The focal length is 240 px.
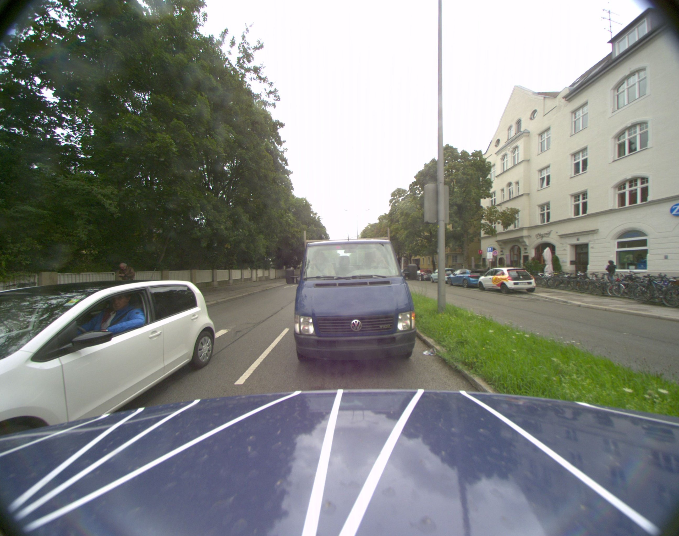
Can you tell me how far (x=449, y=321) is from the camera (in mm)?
5624

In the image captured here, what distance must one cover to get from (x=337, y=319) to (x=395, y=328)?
0.80 metres

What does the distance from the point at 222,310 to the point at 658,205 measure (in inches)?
1016

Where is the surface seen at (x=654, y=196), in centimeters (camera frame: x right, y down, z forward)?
(1959, -465, 1488)

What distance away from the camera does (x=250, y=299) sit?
47.3ft

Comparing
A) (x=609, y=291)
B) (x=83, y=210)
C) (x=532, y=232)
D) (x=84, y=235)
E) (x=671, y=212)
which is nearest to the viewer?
(x=84, y=235)

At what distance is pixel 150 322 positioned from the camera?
297 centimetres

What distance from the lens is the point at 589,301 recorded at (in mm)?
10657

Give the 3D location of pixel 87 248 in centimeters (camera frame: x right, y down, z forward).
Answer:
(-1047, -91, 986)

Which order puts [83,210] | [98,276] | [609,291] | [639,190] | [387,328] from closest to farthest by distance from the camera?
1. [387,328]
2. [83,210]
3. [98,276]
4. [609,291]
5. [639,190]

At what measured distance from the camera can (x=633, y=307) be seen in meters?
8.97

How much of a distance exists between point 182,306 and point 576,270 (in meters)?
28.2

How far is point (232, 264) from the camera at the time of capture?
2451 centimetres

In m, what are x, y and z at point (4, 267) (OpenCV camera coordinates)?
(-10.37, -0.09, 7.35)

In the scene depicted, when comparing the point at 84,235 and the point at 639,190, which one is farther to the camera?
the point at 639,190

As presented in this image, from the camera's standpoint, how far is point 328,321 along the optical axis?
10.7ft

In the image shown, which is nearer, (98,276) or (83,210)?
(83,210)

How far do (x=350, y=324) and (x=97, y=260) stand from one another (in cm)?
1274

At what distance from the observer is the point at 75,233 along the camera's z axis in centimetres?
912

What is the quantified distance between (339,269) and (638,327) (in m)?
8.67

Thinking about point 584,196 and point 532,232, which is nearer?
point 584,196

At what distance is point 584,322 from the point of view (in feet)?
23.9

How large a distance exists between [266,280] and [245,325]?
25645 mm
